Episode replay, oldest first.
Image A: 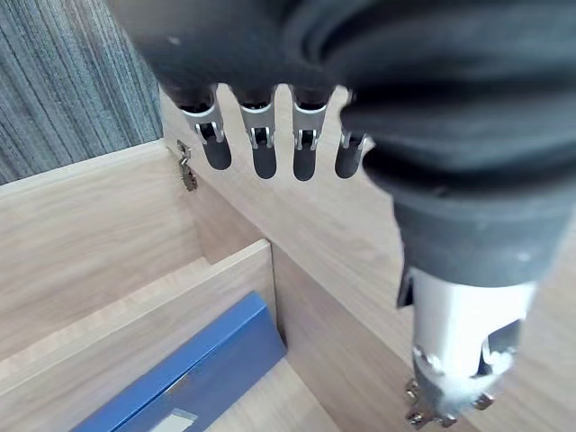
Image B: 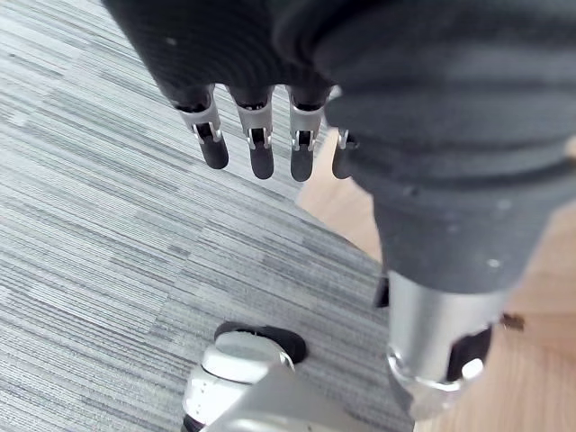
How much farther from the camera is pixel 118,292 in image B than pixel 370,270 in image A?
28.4 centimeters
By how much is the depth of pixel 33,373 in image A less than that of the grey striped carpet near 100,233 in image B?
33.2 centimeters
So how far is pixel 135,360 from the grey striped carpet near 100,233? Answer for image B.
approx. 27.0 centimeters
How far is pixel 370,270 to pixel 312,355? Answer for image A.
approx. 24.3 centimeters
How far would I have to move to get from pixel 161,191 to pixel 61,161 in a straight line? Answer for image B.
approx. 22.2 centimeters
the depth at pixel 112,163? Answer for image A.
approx. 54.9 centimeters
